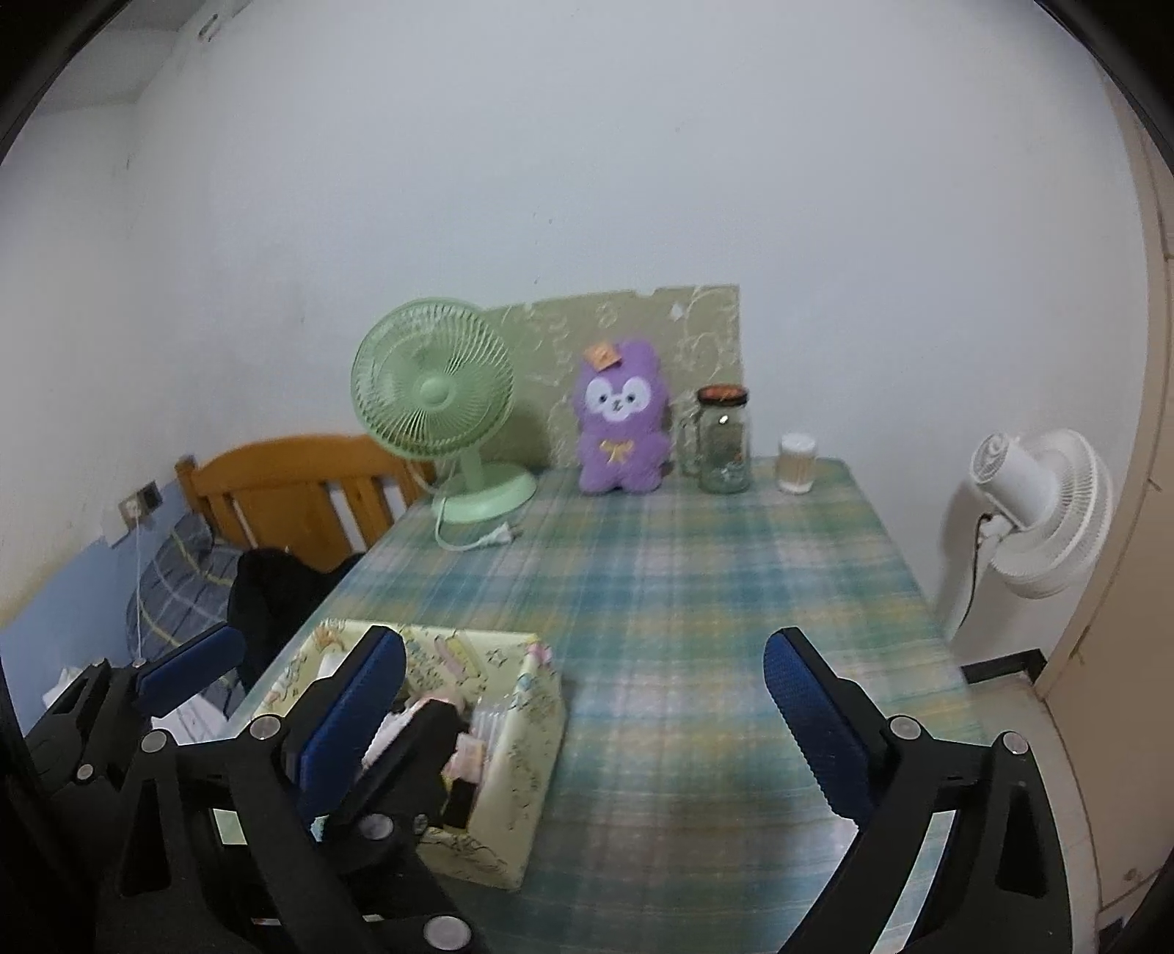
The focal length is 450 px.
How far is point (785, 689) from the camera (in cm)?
9.8
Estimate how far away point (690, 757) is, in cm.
28.4
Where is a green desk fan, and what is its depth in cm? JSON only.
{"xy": [430, 376], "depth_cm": 50.3}
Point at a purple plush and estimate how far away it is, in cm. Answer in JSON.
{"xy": [621, 402], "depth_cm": 61.4}
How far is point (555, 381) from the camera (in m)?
0.703
